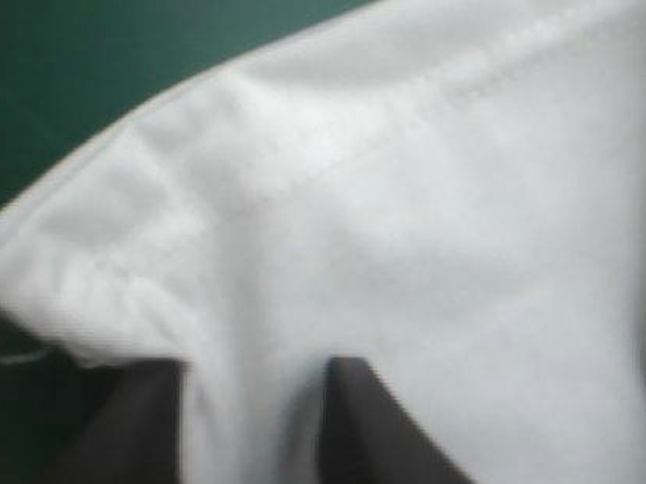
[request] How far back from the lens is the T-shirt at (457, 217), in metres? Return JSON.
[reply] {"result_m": 0.121}
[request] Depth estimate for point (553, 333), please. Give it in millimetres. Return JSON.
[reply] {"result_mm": 126}
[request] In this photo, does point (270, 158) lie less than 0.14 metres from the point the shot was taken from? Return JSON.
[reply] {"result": true}
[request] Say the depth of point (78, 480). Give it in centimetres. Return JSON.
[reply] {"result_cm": 8.1}
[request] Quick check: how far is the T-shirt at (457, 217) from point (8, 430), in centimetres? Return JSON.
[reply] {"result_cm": 7.2}
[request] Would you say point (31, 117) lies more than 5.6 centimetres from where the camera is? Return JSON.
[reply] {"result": true}
